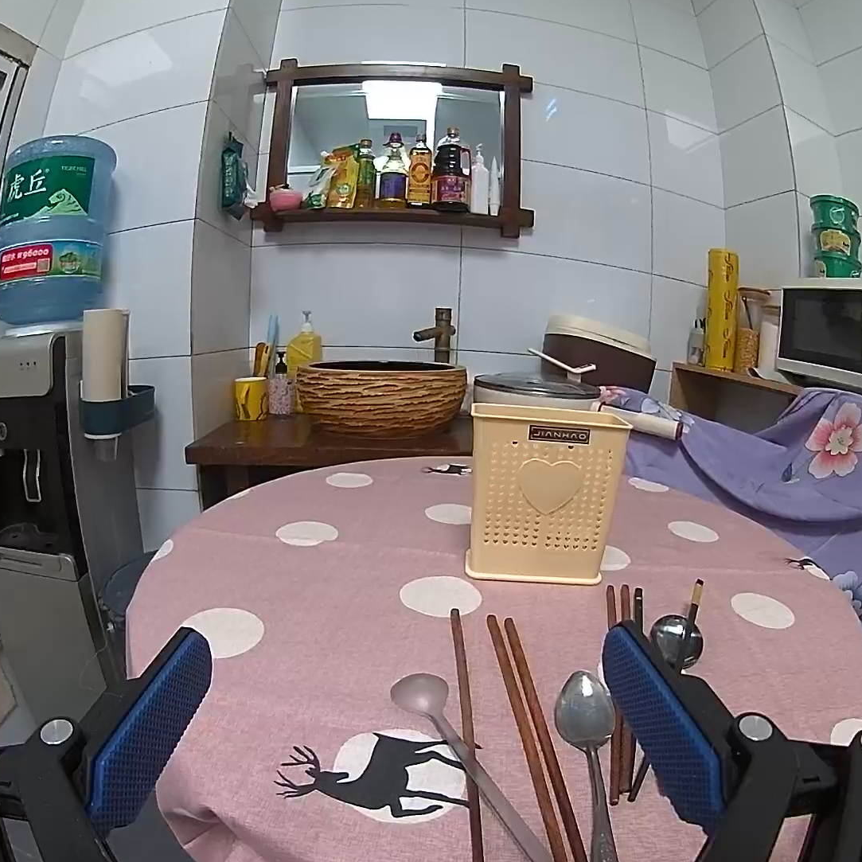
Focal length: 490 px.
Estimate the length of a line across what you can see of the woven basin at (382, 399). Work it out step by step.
Actual size ≈ 36.5 cm
Edge pixels: (294, 399), (463, 399)
Apparent size = 463 − 294 = 169 px
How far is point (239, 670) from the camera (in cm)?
30.8
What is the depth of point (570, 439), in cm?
39.8
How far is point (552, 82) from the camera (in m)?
1.064
